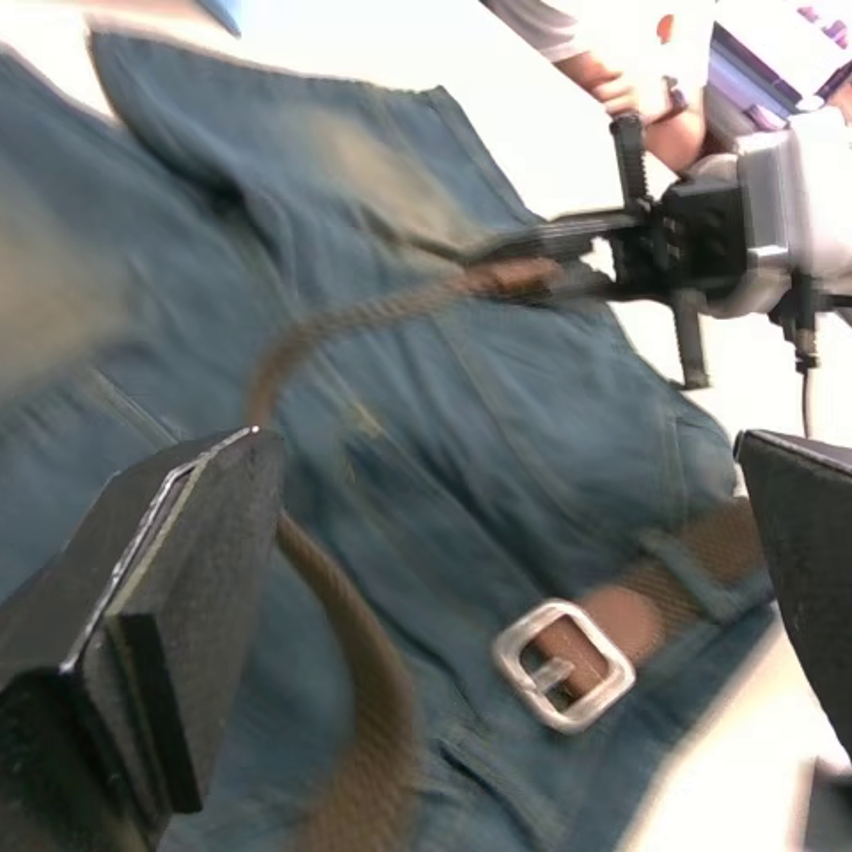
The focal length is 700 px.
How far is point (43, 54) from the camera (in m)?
0.396
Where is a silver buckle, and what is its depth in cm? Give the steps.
Pixel: (533, 684)
Endpoints: (520, 619), (605, 712)
Span in pixels = sqrt((605 - 520)^2 + (712 - 619)^2) = 126 px
Real span ≈ 5.0 cm
Depth = focal length * real span / span in pixels = 700 * 5.0 / 126 = 27.8 cm
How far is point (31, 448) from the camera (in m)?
0.257
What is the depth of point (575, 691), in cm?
28.0
